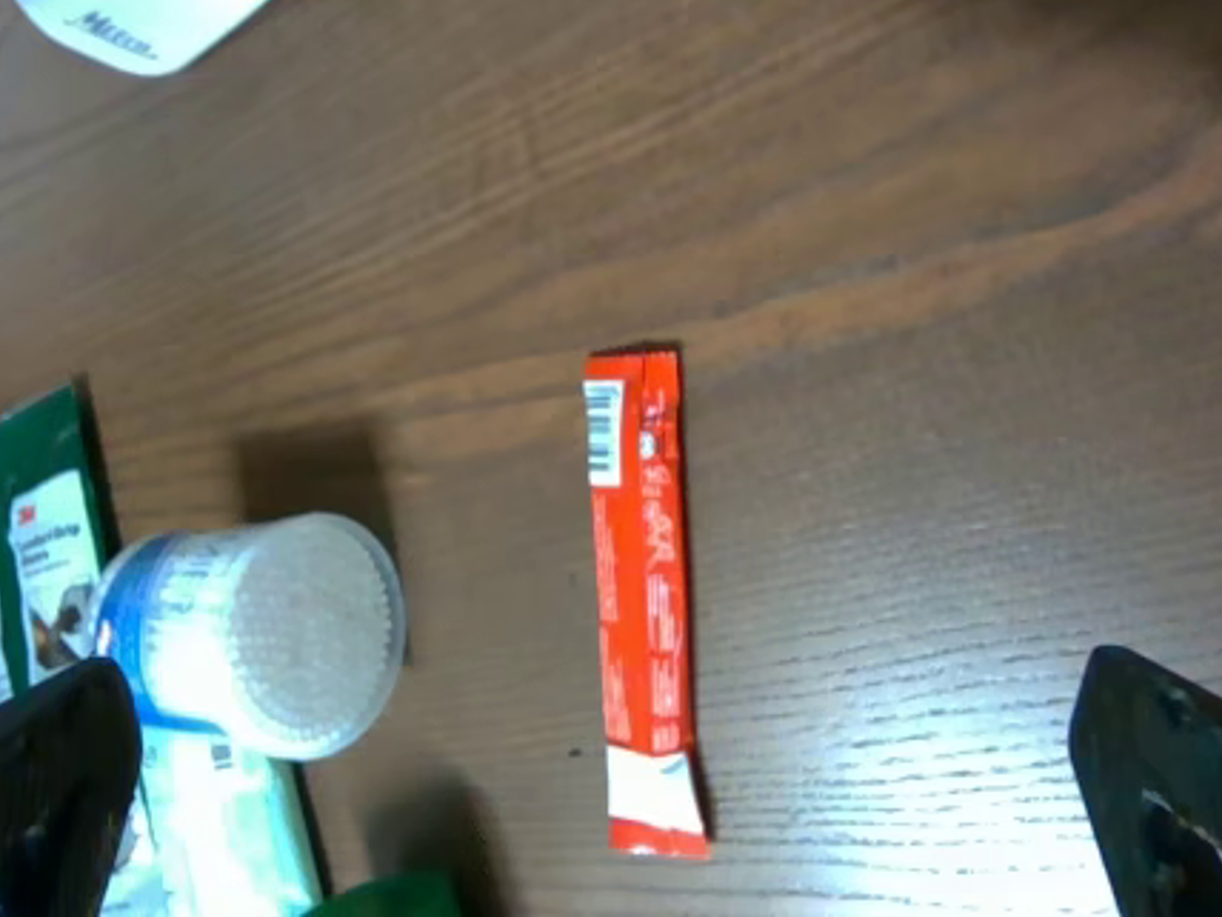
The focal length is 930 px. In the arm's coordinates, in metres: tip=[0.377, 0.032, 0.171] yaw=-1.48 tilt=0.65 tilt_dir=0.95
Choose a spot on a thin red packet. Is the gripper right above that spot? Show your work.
Thin red packet: pixel (632, 378)
Going straight down, the gripper lands at: (921, 515)
Offset right in the image ≈ -0.085 m
Offset up in the image ≈ 0.037 m
Image right, in the arm's axes = (cos(yaw), sin(yaw)) = (cos(-1.48), sin(-1.48)) = (0.091, -0.996)
Image up, in the arm's axes = (-sin(yaw), cos(yaw)) = (0.996, 0.091)
Move = offset right * image right + offset up * image up = -0.085 * (0.091, -0.996) + 0.037 * (0.996, 0.091) = (0.029, 0.088) m
Target = tip + move = (0.377, 0.032) + (0.029, 0.088) = (0.406, 0.120) m
Length of the move = sqrt(0.029^2 + 0.088^2) = 0.093 m
Lined up (within 0.02 m)? 0.093 >= 0.02, so no
